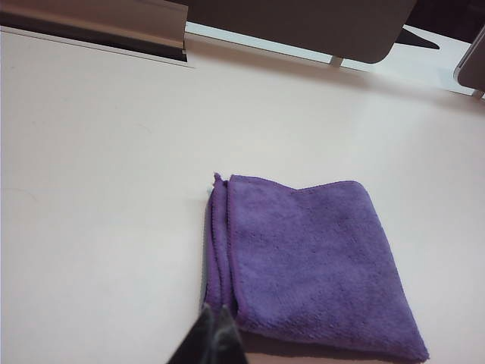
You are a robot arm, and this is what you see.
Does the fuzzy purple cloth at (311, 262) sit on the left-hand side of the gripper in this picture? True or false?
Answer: False
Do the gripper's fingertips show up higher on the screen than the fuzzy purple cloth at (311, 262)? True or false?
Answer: False
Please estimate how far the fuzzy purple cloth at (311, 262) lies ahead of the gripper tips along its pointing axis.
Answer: ~124 mm
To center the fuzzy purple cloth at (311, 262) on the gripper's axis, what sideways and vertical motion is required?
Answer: Right: 52 mm, down: 90 mm
